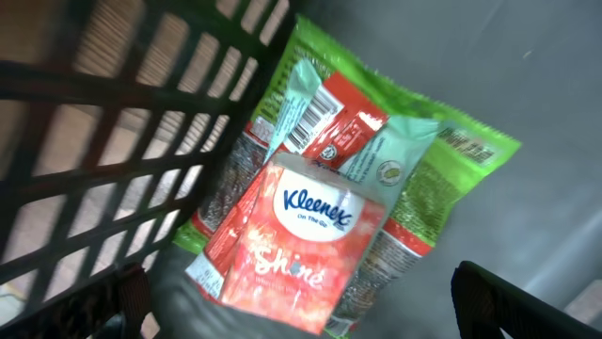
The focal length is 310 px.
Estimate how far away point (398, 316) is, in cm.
21.1
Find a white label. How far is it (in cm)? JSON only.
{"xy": [316, 208], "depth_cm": 12.6}
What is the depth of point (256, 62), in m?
0.172
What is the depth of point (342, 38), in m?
0.183
